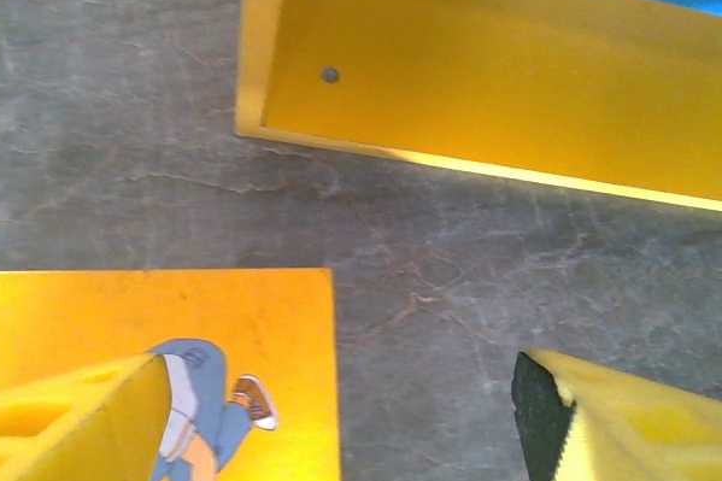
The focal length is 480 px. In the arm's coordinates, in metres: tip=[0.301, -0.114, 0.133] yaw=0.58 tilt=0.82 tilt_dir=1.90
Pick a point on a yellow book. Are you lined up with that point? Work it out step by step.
Yellow book: at (241, 338)
Going straight down, the gripper lands at: (271, 371)
Offset right in the picture ≈ -0.012 m
Offset up in the picture ≈ 0.013 m
Picture right, in the arm's axes = (cos(yaw), sin(yaw)) = (cos(0.58), sin(0.58)) = (0.836, 0.548)
Picture up, in the arm's axes = (-sin(yaw), cos(yaw)) = (-0.548, 0.836)
Move = offset right · picture right + offset up · picture up = -0.012 · (0.836, 0.548) + 0.013 · (-0.548, 0.836) = (-0.017, 0.004) m
Target = tip + move = (0.301, -0.114) + (-0.017, 0.004) = (0.284, -0.110) m
Distance to move = √((-0.017)² + 0.004²) = 0.017 m
Lined up (within 0.02 m)? 0.017 < 0.02, so yes
